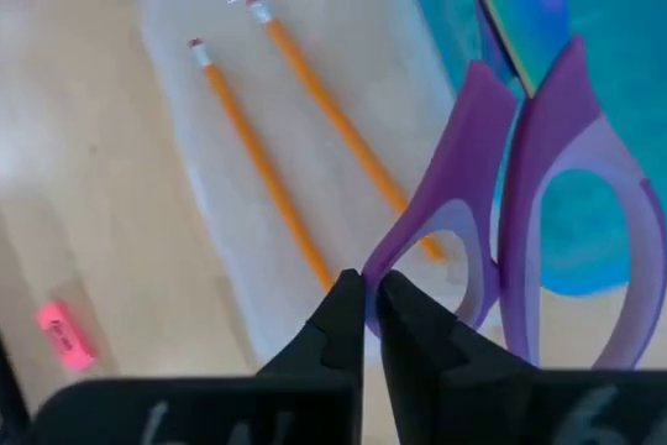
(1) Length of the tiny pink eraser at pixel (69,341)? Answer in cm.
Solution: 5.2 centimetres
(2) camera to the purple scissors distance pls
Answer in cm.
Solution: 8.5 centimetres
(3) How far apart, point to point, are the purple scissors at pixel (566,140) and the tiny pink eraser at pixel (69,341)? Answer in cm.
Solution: 31.3 centimetres
